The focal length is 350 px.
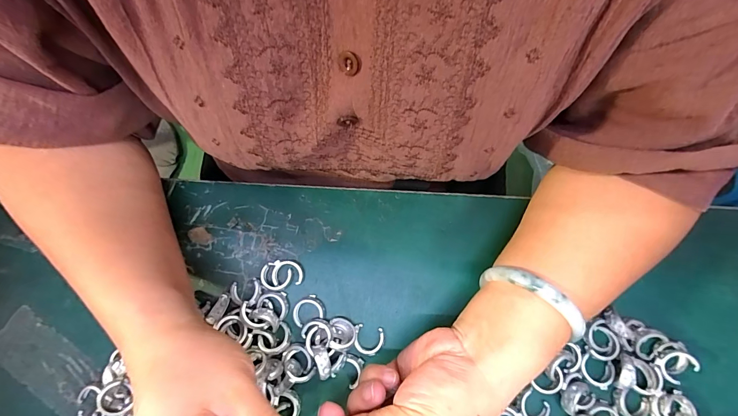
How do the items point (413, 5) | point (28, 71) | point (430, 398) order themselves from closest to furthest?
1. point (413, 5)
2. point (430, 398)
3. point (28, 71)

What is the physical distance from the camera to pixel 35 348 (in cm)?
27.9

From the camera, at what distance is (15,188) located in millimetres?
230

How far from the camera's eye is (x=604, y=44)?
17.1cm

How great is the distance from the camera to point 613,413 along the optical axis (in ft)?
0.858

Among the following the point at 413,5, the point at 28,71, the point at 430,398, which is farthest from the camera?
the point at 28,71

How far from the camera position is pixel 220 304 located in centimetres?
28.3

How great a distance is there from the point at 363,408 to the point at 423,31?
215 mm

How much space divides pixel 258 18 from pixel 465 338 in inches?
8.55

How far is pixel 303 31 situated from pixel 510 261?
19.4cm

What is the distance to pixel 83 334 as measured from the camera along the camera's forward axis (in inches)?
11.20

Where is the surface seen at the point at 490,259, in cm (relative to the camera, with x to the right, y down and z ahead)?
(9.9, 4.2, 28.5)

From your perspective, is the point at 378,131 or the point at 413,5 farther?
the point at 378,131

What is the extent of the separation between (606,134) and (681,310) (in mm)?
167

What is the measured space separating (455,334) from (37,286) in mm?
339

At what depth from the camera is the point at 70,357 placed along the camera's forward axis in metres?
0.279

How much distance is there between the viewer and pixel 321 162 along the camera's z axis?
26.2 centimetres

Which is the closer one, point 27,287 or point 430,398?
point 430,398

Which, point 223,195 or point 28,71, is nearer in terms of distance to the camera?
point 28,71

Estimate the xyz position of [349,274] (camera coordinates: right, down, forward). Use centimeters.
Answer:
(-1.6, 5.5, 29.0)

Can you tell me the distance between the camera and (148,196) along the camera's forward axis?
0.259 m

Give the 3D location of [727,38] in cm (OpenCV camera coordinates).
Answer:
(16.5, -7.8, 16.1)
